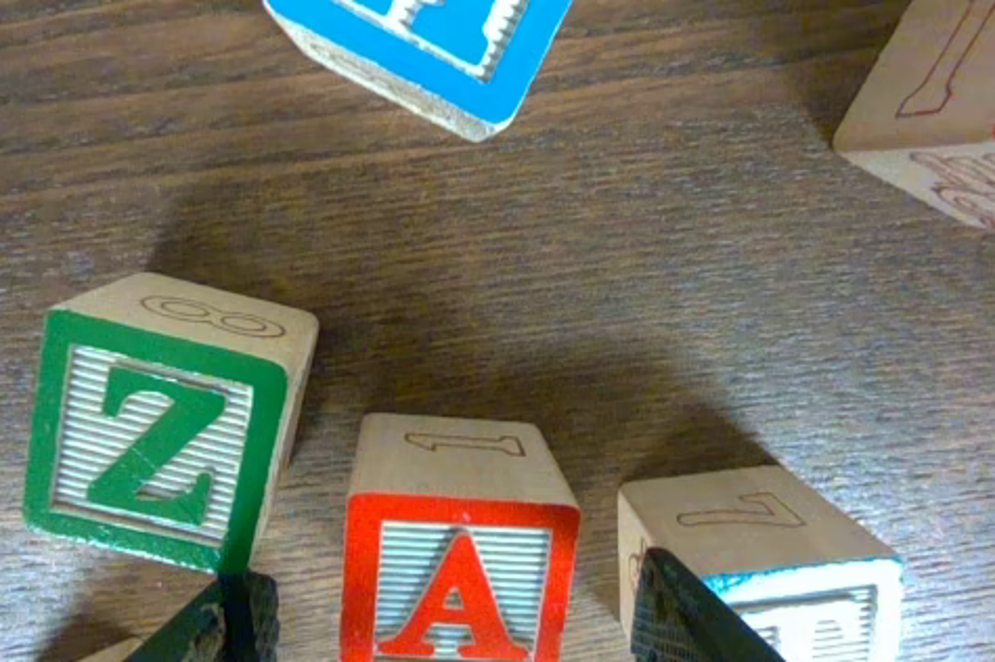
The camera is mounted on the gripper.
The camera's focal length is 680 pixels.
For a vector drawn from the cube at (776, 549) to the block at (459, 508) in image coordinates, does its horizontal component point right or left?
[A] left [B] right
A
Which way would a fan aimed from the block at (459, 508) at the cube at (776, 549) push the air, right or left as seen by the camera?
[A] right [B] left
A
